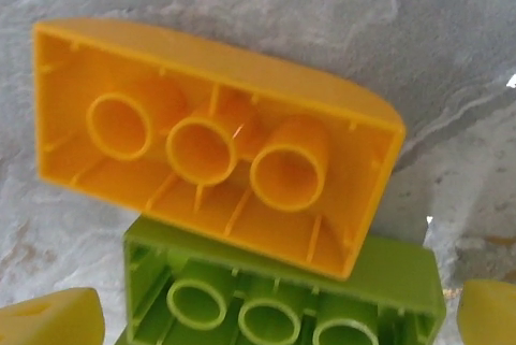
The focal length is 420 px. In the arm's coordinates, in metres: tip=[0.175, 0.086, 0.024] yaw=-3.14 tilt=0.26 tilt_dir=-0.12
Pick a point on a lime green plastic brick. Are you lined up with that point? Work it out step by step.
Lime green plastic brick: pixel (275, 305)
Spot straight below the gripper: (280, 303)
Offset right in the image ≈ 0.001 m
Offset up in the image ≈ 0.006 m
Image right, in the arm's axes = (cos(yaw), sin(yaw)) = (cos(-3.14), sin(-3.14)) = (-1.000, -0.002)
Image up, in the arm's axes = (-sin(yaw), cos(yaw)) = (0.002, -1.000)
Move = offset right × image right + offset up × image up = 0.001 × (-1.000, -0.002) + 0.006 × (0.002, -1.000) = (-0.001, -0.006) m
Target = tip + move = (0.175, 0.086) + (-0.001, -0.006) = (0.174, 0.080) m
Distance to move = √((-0.001)² + (-0.006)²) = 0.006 m
Lined up (within 0.02 m)? 0.006 < 0.02, so yes
